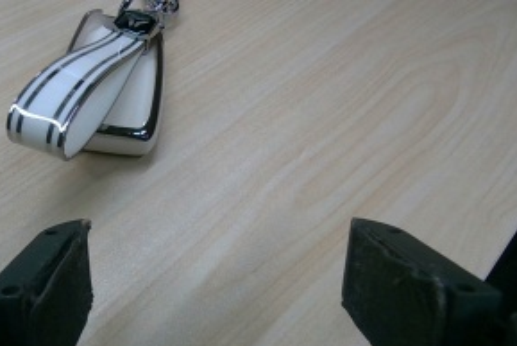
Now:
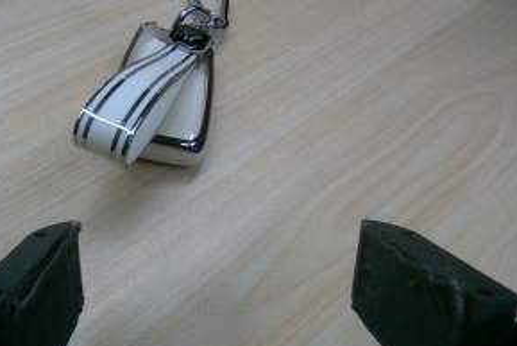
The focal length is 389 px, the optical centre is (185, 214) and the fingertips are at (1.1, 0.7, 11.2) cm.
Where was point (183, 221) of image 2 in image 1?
[137, 211]
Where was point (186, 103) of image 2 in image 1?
[136, 90]
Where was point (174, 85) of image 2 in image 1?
[113, 73]
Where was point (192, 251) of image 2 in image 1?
[148, 242]
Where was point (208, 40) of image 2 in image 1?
[155, 25]
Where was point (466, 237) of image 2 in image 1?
[427, 207]
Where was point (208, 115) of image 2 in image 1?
[158, 102]
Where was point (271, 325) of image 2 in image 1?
[230, 310]
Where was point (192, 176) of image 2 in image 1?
[145, 165]
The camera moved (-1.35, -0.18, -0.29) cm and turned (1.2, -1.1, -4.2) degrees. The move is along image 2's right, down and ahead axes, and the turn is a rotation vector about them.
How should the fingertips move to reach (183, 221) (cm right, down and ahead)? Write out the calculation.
Same point in image 1: (137, 211)
Lens distortion: small
With the camera's turn undone = (137, 211) rotated by (-1.2, 1.1, 4.2) degrees = (145, 216)
Disparity in x = 145 - 183 = -38 px
Pixels from centre = 145 - 185 = -40 px
Depth = (focal length × move right - pixels from centre × move ahead) / disparity = (389 × (-1.35) - (-40) × (-0.29)) / (-38) = (-525.15 - 11.6) / (-38) = -536.75 / (-38) = 14.1 cm
Right of the camera = (x - centre x) × depth / focal length = (183 - 185) × 14.1 / 389 = -0.1 cm
Down from the camera = (y - centre y) × depth / focal length = (221 - 214) × 14.1 / 389 = 0.3 cm
Offset = (right, down, depth) - fingertips = (-0.1, 0.3, 14.1) - (1.1, 0.7, 11.2) = (-1.2, -0.4, 2.9) cm
Between the fingers? no
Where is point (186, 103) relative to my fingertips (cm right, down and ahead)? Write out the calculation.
Same point in image 1: (136, 90)
Lens distortion: small
With the camera's turn undone = (136, 90) rotated by (-1.2, 1.1, 4.2) degrees = (153, 96)
Disparity in x = 153 - 186 = -33 px
Pixels from centre = 153 - 185 = -32 px
Depth = (focal length × move right - pixels from centre × move ahead) / disparity = (389 × (-1.35) - (-32) × (-0.29)) / (-33) = (-525.15 - 9.28) / (-33) = -534.43 / (-33) = 16.2 cm
Right of the camera = (x - centre x) × depth / focal length = (186 - 185) × 16.2 / 389 = 0.0 cm
Down from the camera = (y - centre y) × depth / focal length = (103 - 214) × 16.2 / 389 = -4.6 cm
Offset = (right, down, depth) - fingertips = (0.0, -4.6, 16.2) - (1.1, 0.7, 11.2) = (-1.1, -5.3, 5.0) cm
Between the fingers? no
